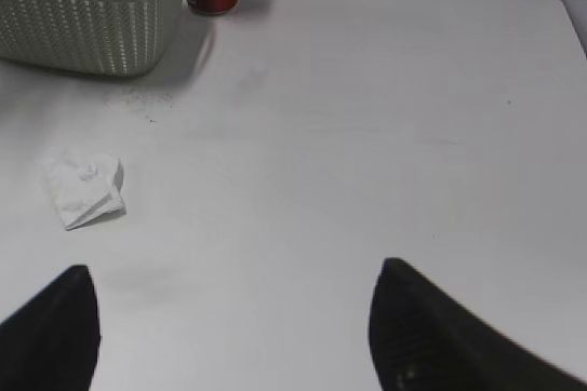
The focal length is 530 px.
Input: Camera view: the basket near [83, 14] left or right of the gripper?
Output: Left.
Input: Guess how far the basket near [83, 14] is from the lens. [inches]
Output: About 16.0 inches.
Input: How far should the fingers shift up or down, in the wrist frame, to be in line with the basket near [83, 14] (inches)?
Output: Up: 1.2 inches.
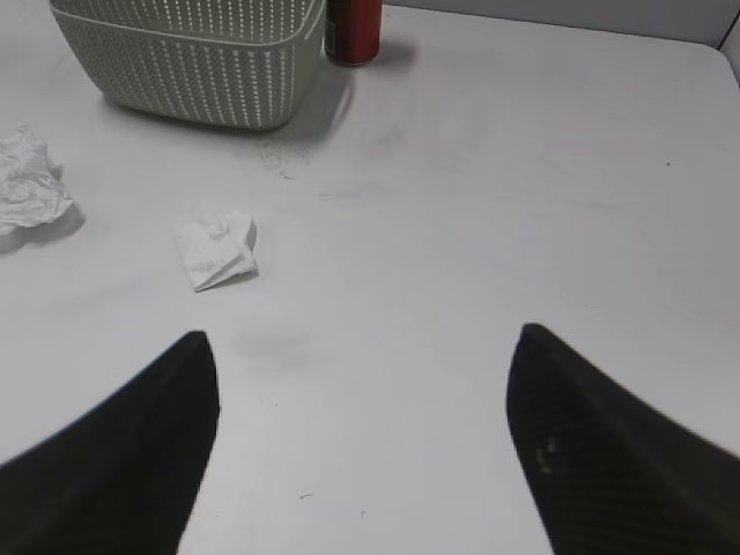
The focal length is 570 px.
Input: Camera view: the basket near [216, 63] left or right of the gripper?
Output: Left.
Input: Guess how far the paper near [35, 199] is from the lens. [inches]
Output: About 16.0 inches.
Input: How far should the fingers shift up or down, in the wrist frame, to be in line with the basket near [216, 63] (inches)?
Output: Up: 1.2 inches.
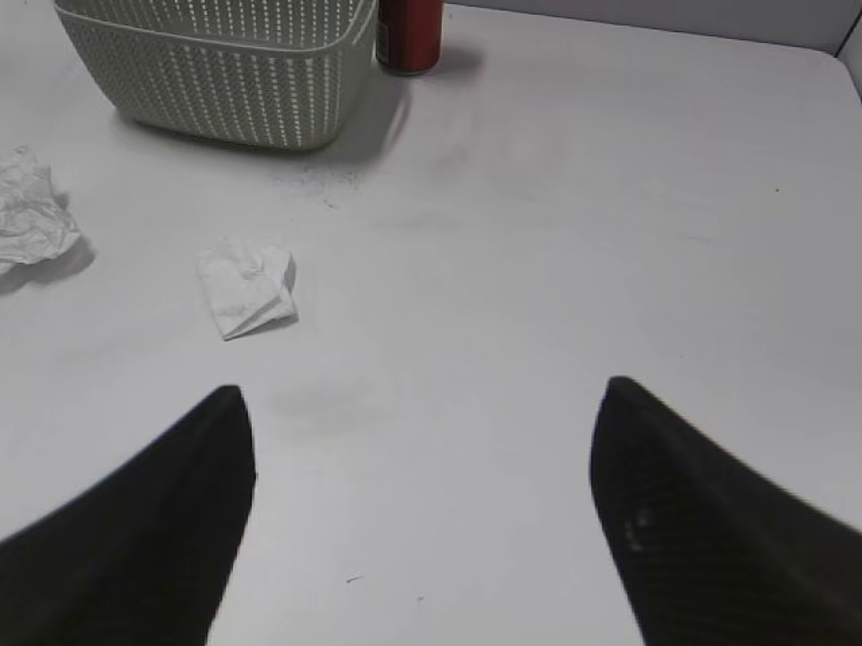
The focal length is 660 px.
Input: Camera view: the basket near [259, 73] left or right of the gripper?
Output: Left.
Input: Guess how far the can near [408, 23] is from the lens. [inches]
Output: About 19.2 inches.
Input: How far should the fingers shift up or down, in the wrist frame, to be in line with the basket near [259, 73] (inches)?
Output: Up: 1.2 inches.
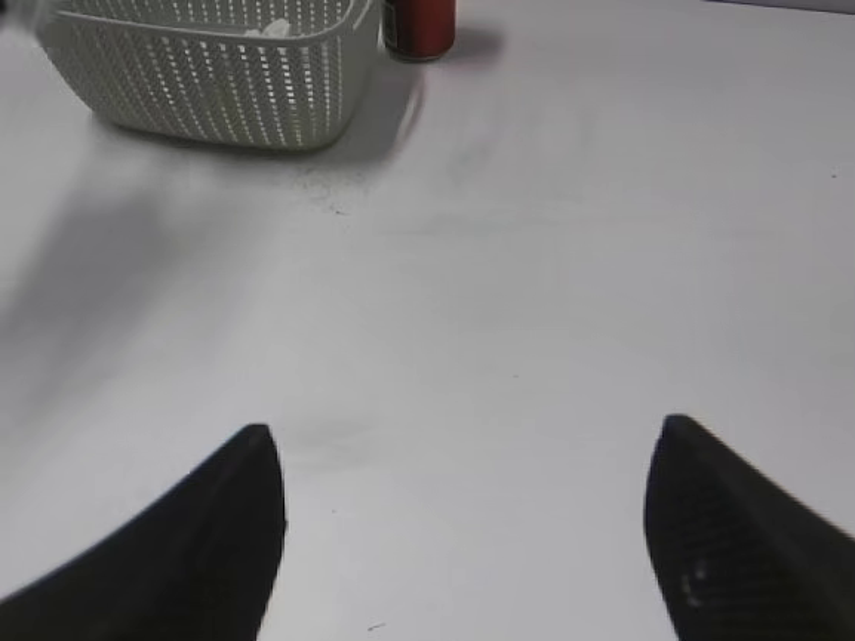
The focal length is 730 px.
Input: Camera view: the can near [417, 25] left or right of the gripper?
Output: Left.
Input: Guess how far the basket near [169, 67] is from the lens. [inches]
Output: About 16.1 inches.
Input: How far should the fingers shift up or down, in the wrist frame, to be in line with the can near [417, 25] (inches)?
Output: Up: 2.2 inches.
